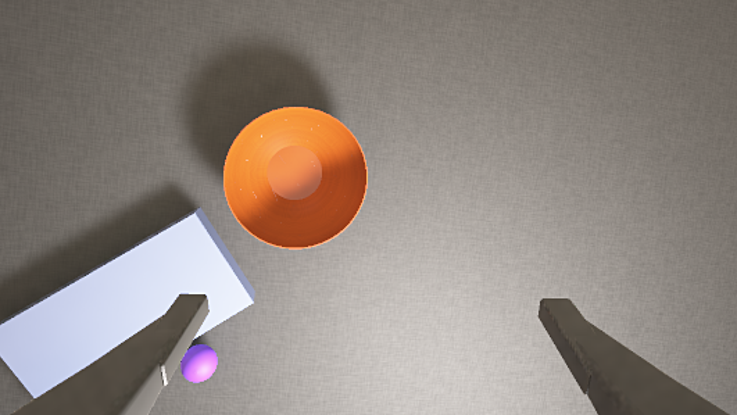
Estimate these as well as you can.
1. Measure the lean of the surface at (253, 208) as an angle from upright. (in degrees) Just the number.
36
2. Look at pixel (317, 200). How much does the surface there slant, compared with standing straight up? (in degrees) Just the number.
51
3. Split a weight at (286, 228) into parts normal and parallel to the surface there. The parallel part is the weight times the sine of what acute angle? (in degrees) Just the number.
55
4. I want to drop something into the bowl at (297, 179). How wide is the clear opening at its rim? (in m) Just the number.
0.147
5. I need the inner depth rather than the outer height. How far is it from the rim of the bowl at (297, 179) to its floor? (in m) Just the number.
0.062
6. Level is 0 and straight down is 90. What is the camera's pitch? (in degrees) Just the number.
74
